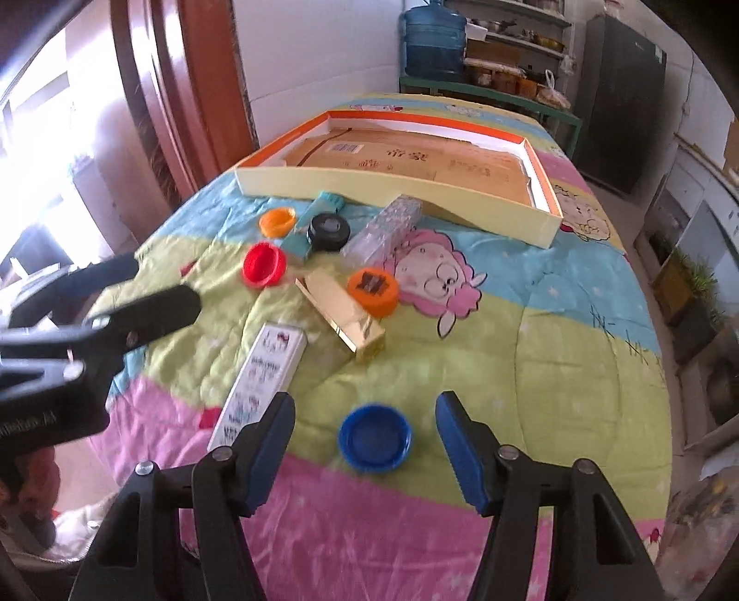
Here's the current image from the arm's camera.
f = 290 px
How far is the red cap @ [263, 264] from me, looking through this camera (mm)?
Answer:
About 181mm.
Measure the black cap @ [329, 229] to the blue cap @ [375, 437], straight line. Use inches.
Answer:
roughly 5.4in
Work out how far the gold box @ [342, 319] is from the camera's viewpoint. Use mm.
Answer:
That's 141mm.
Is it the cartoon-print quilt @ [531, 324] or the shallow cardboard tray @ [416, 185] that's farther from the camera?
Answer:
Farther: the shallow cardboard tray
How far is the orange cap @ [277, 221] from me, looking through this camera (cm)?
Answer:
About 21.1cm.
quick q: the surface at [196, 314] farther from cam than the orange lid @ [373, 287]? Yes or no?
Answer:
no
